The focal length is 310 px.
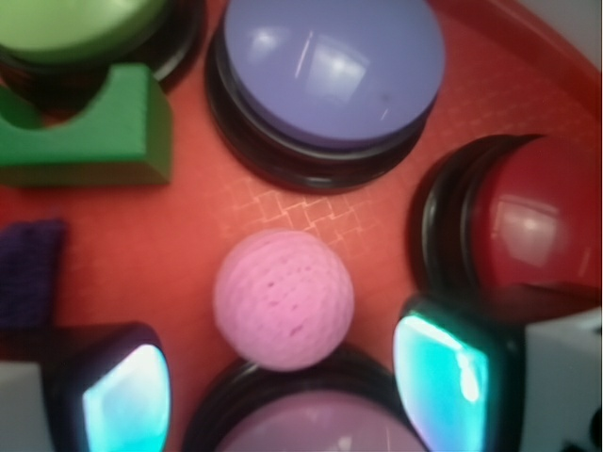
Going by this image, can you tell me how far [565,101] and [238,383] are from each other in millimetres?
199

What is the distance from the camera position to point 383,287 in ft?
0.39

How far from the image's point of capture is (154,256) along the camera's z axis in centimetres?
10.9

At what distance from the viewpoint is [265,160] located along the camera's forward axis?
10.6 centimetres

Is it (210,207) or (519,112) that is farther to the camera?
(519,112)

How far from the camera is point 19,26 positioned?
0.08m

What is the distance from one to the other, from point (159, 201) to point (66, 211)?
0.109ft

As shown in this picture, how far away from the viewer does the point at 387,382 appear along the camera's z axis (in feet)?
0.32

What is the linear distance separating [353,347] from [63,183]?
0.12m

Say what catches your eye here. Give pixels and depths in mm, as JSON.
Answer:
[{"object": "red button", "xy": [529, 221], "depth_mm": 96}, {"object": "blue button", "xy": [331, 72], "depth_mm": 89}, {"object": "small pink ball", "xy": [284, 298], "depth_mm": 82}]

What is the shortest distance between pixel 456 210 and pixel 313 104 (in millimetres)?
59

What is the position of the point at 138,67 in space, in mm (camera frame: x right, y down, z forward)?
(-42, -47, 85)

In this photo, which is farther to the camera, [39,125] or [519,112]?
[519,112]

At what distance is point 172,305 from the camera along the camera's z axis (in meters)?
0.11

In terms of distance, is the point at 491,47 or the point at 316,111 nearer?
the point at 316,111

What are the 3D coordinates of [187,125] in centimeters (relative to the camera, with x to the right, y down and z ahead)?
(-3.7, -3.9, 11.5)

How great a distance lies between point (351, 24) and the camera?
9.1 centimetres

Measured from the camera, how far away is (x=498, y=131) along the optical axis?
0.13 metres
